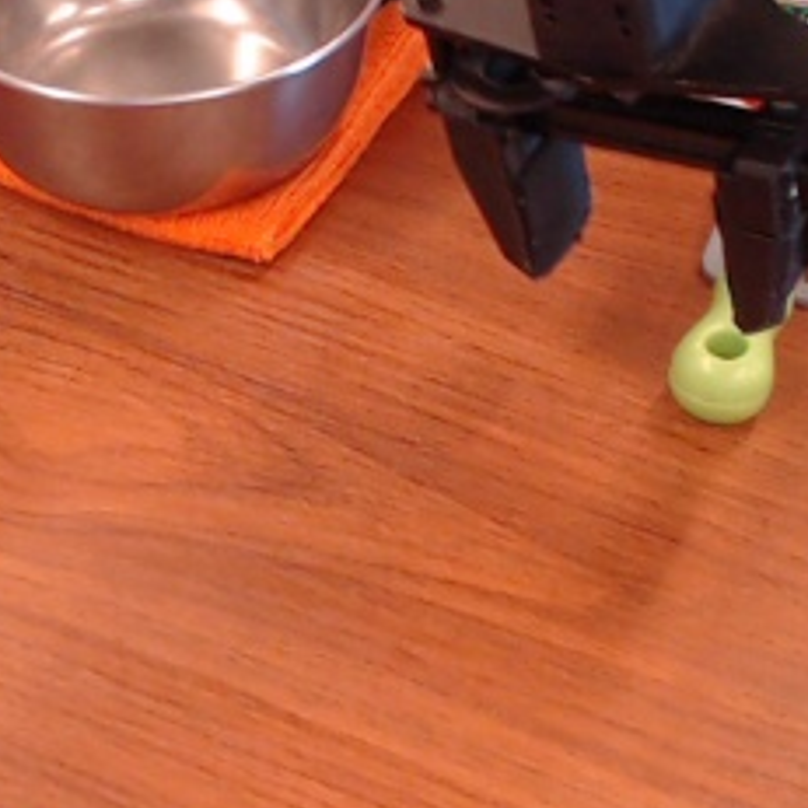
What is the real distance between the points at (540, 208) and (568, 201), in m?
0.01
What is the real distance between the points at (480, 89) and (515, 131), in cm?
1.1
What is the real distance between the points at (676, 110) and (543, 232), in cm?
5.3
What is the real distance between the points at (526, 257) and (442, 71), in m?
0.04
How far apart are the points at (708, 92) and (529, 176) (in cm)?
6.3
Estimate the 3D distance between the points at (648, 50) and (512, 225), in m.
0.07
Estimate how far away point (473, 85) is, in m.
0.44
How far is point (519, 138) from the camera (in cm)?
45.1
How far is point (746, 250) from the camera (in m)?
0.42
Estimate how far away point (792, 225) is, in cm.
41.2
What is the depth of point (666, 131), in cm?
42.5
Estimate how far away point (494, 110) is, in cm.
44.2
